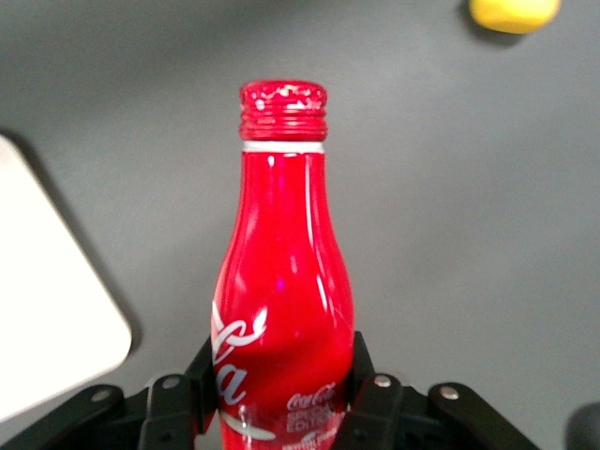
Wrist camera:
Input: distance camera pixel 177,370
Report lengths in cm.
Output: 40.1 centimeters
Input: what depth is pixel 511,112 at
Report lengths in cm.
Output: 38.5 centimeters
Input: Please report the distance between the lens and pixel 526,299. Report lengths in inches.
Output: 17.0 inches
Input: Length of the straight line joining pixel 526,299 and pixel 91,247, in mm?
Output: 494 millimeters
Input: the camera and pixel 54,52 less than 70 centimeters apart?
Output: Yep
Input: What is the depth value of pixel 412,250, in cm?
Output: 40.4 centimeters
